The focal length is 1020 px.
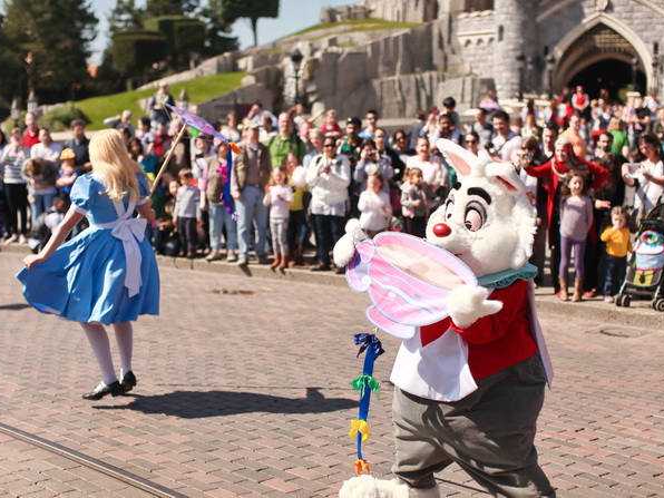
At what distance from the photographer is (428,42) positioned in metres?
55.1

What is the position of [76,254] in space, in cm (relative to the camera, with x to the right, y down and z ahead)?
(-168, 4, 666)

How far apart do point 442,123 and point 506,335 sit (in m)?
8.57

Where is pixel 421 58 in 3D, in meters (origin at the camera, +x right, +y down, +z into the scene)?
(4.82, -10.23, 54.61)

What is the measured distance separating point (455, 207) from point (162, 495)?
79.9 inches

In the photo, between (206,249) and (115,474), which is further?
(206,249)

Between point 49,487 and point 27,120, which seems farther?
point 27,120

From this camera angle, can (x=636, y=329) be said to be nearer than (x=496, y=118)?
Yes

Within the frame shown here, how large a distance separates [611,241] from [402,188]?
2.57 m

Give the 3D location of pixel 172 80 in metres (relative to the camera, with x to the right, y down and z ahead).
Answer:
(-8.54, -8.99, 54.32)

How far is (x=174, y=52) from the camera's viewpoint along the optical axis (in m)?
64.1

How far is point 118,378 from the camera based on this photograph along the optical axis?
721cm

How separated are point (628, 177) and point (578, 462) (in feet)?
18.4

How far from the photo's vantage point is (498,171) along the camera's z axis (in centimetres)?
414

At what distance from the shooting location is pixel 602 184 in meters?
10.7

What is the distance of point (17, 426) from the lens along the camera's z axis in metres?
6.19

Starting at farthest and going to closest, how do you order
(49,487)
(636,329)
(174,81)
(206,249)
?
(174,81) → (206,249) → (636,329) → (49,487)

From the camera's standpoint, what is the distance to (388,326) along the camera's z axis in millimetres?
4110

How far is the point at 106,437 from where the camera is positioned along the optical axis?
19.6ft

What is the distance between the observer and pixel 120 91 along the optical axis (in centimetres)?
6396

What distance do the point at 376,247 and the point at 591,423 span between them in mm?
2808

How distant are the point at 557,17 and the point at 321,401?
153 feet

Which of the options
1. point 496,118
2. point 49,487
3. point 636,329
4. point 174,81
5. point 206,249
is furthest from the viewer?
point 174,81
